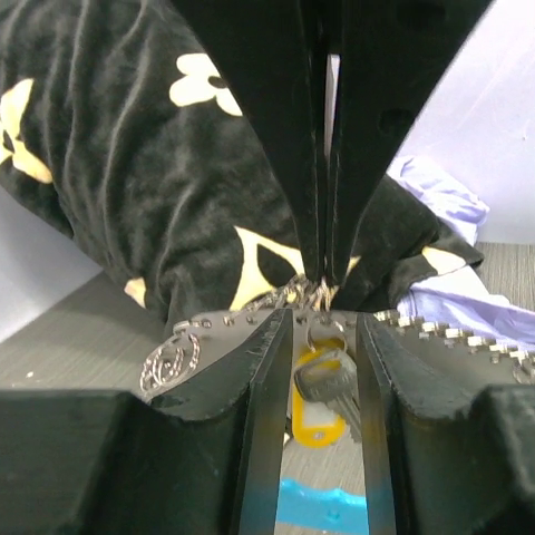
What distance lies between the yellow tag at (318, 426) and the tips of the gripper? Answer: 5.7 cm.
